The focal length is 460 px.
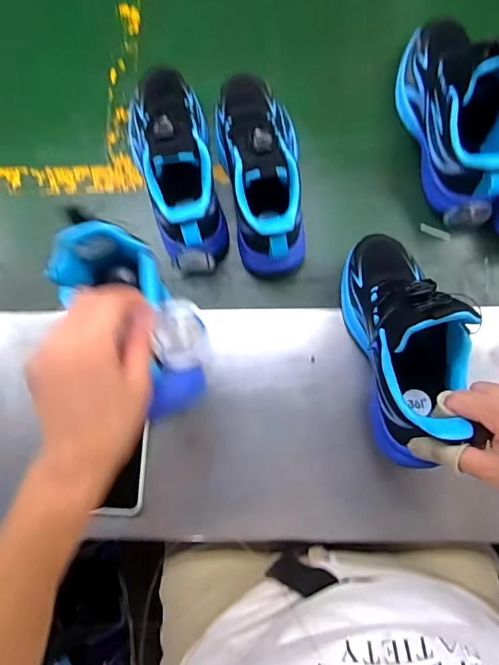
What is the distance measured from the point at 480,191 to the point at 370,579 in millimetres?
398

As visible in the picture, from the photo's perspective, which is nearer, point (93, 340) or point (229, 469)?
point (93, 340)

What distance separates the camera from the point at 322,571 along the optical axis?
42.1 centimetres

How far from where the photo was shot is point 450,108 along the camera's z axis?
464 mm

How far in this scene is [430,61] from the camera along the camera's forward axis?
52.0 centimetres

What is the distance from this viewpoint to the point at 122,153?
0.57 metres

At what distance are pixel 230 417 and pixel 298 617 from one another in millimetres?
200

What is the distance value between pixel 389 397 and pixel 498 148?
308 millimetres

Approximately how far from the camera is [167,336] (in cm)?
34.4

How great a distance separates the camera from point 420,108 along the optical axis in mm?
524

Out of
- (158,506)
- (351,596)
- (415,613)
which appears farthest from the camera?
(158,506)

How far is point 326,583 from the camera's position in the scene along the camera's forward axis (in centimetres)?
41.0

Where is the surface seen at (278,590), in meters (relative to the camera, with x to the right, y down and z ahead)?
(0.027, 0.236, 0.423)

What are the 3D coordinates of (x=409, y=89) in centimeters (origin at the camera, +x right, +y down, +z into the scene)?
(18.7, -28.4, 54.0)

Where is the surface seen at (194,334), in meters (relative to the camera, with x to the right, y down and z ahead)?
(-0.043, 0.002, 0.358)

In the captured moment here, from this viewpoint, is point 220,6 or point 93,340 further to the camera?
point 220,6

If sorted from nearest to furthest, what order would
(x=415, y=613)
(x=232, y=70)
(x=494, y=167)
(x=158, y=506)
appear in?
(x=415, y=613)
(x=494, y=167)
(x=158, y=506)
(x=232, y=70)

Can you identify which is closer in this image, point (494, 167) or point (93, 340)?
point (93, 340)

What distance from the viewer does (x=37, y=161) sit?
58.0 cm

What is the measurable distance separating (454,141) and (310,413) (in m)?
0.32

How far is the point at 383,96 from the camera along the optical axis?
0.58m

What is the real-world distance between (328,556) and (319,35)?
635mm

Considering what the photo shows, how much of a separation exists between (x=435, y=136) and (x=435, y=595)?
44.6 cm
